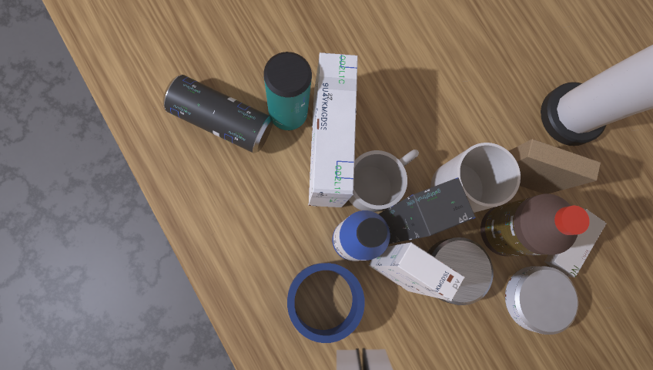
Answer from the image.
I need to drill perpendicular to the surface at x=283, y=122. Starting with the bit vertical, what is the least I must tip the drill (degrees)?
around 90°
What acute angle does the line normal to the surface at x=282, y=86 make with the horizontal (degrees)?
around 89°
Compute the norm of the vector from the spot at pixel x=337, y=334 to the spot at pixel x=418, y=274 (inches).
around 6.0 inches
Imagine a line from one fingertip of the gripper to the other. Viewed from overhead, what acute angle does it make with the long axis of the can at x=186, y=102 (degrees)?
around 26°
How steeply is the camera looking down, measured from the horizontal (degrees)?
around 79°
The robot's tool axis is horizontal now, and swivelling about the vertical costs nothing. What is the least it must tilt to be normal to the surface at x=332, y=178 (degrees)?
around 90°
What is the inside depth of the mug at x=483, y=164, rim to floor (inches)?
around 3.9 inches
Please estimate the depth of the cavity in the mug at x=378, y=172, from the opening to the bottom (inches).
around 2.3 inches
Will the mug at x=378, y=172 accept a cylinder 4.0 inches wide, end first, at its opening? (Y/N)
N
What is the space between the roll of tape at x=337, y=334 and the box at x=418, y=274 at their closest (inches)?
around 1.1 inches
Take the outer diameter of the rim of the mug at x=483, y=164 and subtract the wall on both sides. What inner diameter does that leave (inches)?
around 2.7 inches
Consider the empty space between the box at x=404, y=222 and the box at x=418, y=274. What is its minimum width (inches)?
around 0.4 inches
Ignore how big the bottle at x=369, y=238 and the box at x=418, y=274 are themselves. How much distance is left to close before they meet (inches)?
around 0.3 inches
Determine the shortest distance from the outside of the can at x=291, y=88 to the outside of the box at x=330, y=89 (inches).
around 0.3 inches
